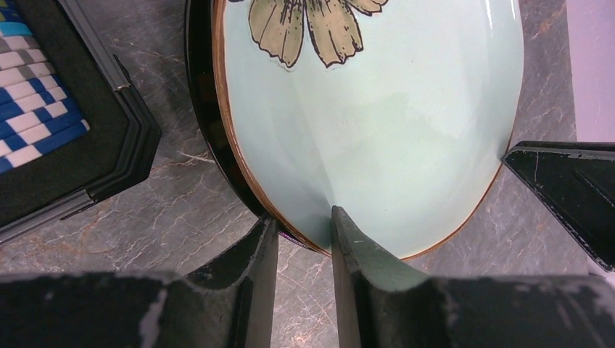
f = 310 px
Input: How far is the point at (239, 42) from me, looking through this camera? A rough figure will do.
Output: About 121mm.
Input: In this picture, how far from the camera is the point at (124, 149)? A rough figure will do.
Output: About 95mm.
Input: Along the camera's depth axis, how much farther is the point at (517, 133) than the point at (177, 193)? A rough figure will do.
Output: About 145mm.
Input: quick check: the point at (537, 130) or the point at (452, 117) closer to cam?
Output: The point at (452, 117).
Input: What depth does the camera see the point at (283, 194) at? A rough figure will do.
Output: About 136mm.
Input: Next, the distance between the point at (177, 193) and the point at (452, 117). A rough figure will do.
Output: About 166mm.
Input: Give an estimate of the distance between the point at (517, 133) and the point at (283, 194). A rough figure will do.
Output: About 273mm.
